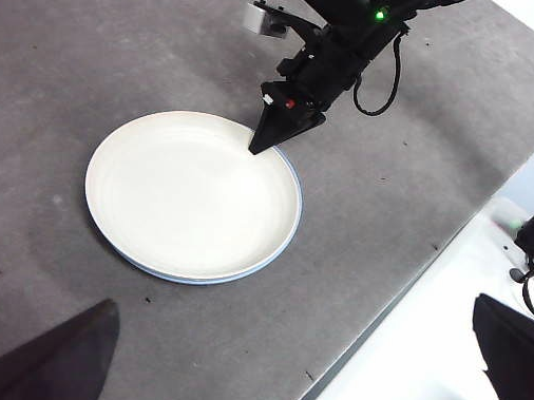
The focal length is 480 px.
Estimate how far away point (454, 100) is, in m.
0.743
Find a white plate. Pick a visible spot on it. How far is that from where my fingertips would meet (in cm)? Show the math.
Where the fingertips would meet: at (301, 309), depth ≈ 12.3 cm
White plate: at (199, 210), depth ≈ 49.4 cm
Forward = object depth − fingertip depth = 49.4 − 12.3 = 37.1 cm
Right of the fingertips ≈ -10.2 cm
Down from the fingertips ≈ -1.3 cm
Straight-line distance = √(forward² + right² + down²) = √(37.1² + (-10.2)² + (-1.3)²) = 38.5 cm
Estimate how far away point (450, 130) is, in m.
0.696
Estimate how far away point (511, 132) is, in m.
0.733
